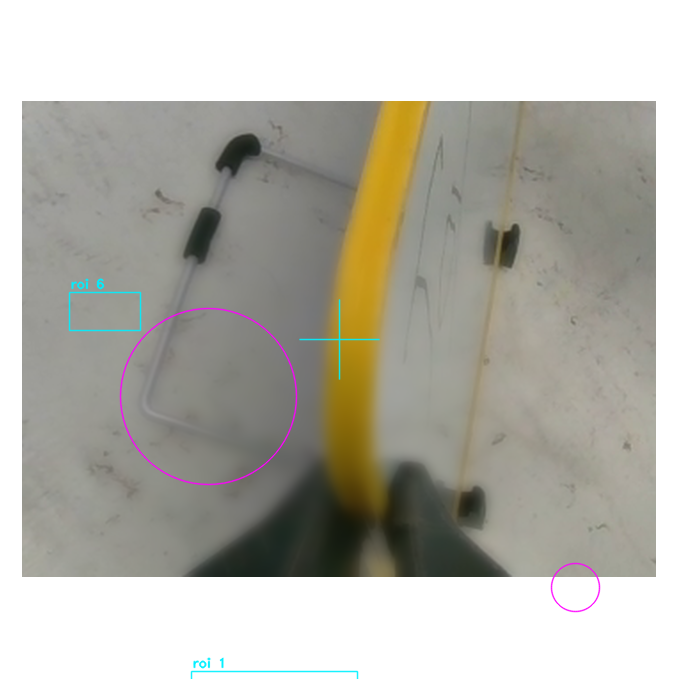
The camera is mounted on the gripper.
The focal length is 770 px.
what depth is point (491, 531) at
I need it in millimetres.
387 mm
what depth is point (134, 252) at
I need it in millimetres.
357 mm
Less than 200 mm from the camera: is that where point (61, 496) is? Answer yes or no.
no
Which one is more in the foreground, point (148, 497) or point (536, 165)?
point (148, 497)
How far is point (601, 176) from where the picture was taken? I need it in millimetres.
520 mm
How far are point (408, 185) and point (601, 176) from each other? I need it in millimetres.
461 mm
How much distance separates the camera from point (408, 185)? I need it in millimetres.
101 mm
